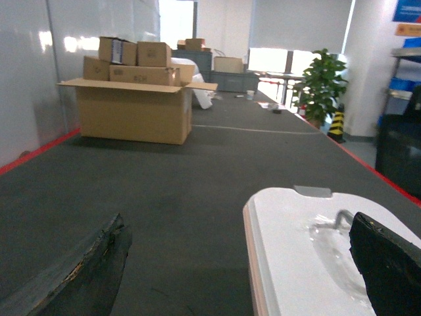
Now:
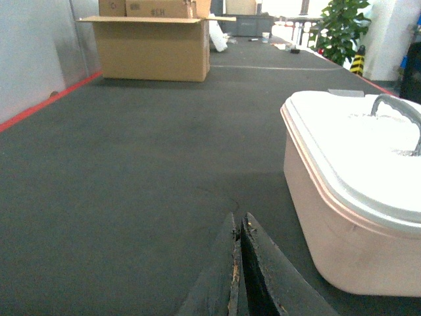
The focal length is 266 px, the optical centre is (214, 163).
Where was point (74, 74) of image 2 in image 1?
[51, 132]
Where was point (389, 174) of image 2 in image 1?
out of view
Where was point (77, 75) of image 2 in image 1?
[54, 133]
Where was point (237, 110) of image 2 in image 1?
[211, 182]
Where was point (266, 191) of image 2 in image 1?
[227, 297]
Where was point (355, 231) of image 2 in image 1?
out of view
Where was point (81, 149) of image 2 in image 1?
[33, 230]
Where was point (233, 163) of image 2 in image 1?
[197, 254]
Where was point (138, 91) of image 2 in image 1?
[113, 154]
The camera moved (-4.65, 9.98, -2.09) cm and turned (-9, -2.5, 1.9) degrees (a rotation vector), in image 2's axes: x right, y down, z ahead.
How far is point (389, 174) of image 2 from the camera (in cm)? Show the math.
In image 1: out of view, so can't triangulate
Depth ≈ 25.9 cm
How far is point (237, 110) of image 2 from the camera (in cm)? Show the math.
In image 1: (211, 182)
Lens distortion: small
Corrected for the turn = (211, 182) rotated by (9, 2.5, -1.9) degrees = (223, 140)
Parallax in y = 140 - 110 = 30 px
Pixels from centre = 140 - 163 = -23 px
Depth = (focal length × move down - pixels from centre × move ahead) / parallax = (266 × 9.98 - (-23) × (-2.09)) / 30 = (2654.68 - 48.07) / 30 = 2606.61 / 30 = 86.9 cm
